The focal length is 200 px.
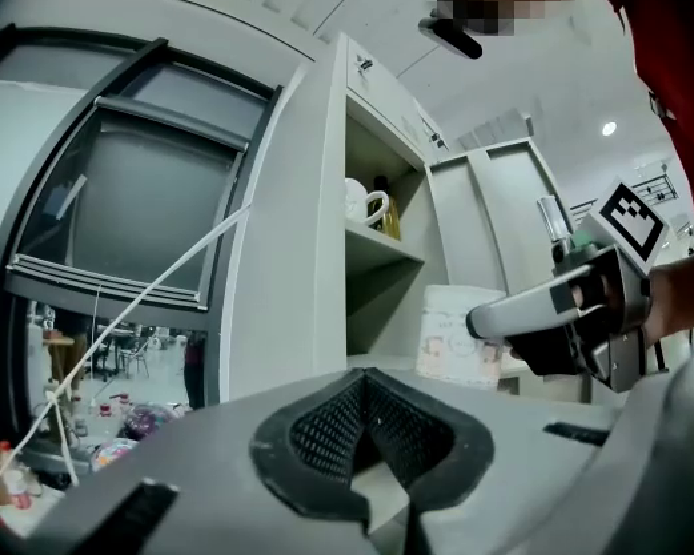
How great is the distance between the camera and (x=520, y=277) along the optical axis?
0.274m

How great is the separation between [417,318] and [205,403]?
0.793 meters

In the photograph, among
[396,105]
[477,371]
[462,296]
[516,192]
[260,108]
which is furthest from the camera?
[260,108]

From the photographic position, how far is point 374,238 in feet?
1.023

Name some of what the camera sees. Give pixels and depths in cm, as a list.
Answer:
- open locker [319, 240]: 16.7 cm
- white jug [360, 205]: 31.8 cm

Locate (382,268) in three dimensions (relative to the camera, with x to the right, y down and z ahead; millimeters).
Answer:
(88, -23, 488)

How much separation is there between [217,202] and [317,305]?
947 mm

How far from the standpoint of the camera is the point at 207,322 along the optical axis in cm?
65.0

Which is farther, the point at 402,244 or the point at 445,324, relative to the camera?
the point at 402,244

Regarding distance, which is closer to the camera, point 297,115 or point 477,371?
point 477,371

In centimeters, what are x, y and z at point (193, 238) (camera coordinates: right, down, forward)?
(-65.2, -15.9, 73.6)

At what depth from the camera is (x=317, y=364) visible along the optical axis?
14.7 cm

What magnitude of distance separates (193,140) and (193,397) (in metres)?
1.171

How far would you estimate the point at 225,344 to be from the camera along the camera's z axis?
23.61 inches

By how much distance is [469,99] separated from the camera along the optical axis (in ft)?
4.096

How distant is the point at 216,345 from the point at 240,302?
39.4 cm

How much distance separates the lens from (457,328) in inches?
5.45

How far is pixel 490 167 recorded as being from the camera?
332 mm
